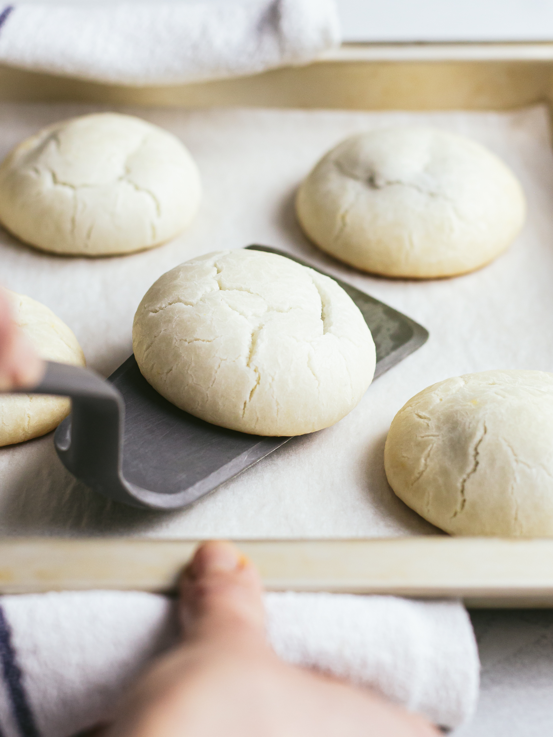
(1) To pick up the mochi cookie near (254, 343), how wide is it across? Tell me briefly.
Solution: 3.6 inches
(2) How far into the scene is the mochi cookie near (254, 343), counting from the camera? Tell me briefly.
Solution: The depth is 14.3 inches.
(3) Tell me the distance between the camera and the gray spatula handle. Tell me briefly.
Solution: The gray spatula handle sits about 12.1 inches away.
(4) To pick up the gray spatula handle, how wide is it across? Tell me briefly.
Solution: 0.9 inches wide.
